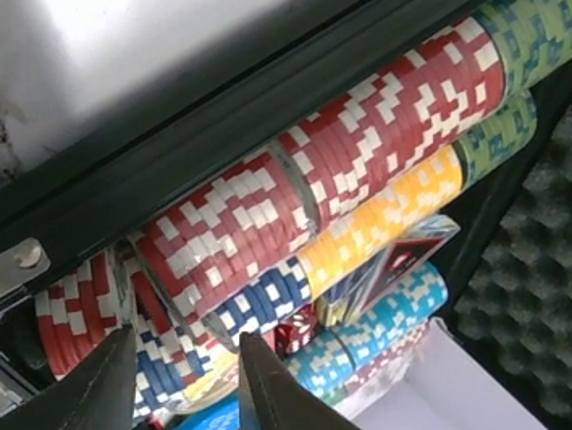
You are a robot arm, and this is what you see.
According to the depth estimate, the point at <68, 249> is thirteen centimetres from the camera.
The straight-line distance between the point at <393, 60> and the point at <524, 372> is twenty-nine centimetres.
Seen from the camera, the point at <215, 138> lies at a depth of fifteen centimetres.
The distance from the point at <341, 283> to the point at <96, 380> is twenty centimetres.
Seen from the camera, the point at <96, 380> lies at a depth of ten centimetres.
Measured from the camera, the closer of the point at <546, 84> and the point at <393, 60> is the point at <393, 60>.
